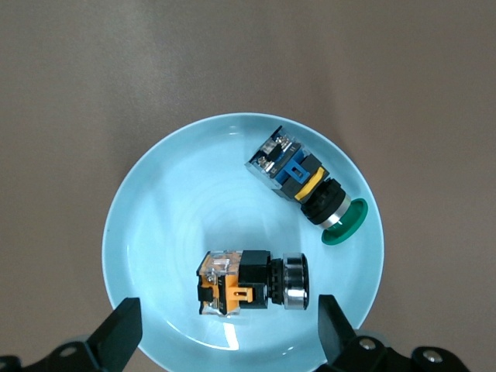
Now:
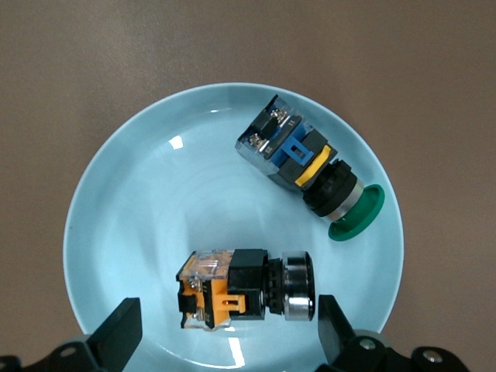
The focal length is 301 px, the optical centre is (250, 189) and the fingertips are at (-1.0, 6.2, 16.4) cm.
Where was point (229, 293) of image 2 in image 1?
[239, 286]
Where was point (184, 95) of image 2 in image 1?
[204, 122]
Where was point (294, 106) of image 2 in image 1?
[295, 134]
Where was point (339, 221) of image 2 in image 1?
[330, 228]
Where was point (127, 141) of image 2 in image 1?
[156, 159]
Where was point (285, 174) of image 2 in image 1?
[286, 190]
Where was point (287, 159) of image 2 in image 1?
[288, 178]
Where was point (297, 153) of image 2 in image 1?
[297, 173]
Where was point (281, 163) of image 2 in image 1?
[284, 181]
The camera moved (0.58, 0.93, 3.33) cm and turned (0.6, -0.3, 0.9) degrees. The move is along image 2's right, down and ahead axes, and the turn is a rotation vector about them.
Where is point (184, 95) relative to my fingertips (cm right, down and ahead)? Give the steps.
Match in image 1: (204, 122)
Lens distortion: small
With the camera's turn undone = (204, 122) rotated by (-0.6, 0.3, -0.9) degrees = (205, 126)
Disparity in y = 126 − 95 = 31 px
Pixels from centre = 126 − 189 = -63 px
Depth = (focal length × move down − pixels from centre × move ahead) / disparity = (301 × 0.93 − (-63) × 3.33) / 31 = (279.93 − (-209.79)) / 31 = 489.72 / 31 = 15.8 cm
Right of the camera = (x − centre x) × depth / focal length = (184 − 250) × 15.8 / 301 = -3.5 cm
Down from the camera = (y − centre y) × depth / focal length = (95 − 189) × 15.8 / 301 = -4.9 cm
From the fingertips = (right, down, depth) − fingertips = (-3.5, -4.9, 15.8) − (-1.0, 6.2, 16.4) = (-2.5, -11.1, -0.6) cm
Between the fingers? no
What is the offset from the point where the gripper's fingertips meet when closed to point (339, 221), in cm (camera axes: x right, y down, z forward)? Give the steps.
Match in image 1: (330, 228)
Lens distortion: small
With the camera's turn undone = (330, 228) rotated by (-0.6, 0.3, -0.9) degrees = (332, 230)
Disparity in y = 230 − 221 = 9 px, too small to triangulate
Estimated depth ≈ 16.1 cm
Right of the camera = (x − centre x) × depth / focal length = (339 − 250) × 16.1 / 301 = 4.8 cm
Down from the camera = (y − centre y) × depth / focal length = (221 − 189) × 16.1 / 301 = 1.7 cm
From the fingertips = (right, down, depth) − fingertips = (4.8, 1.7, 16.1) − (-1.0, 6.2, 16.4) = (5.8, -4.5, -0.3) cm
Between the fingers? no
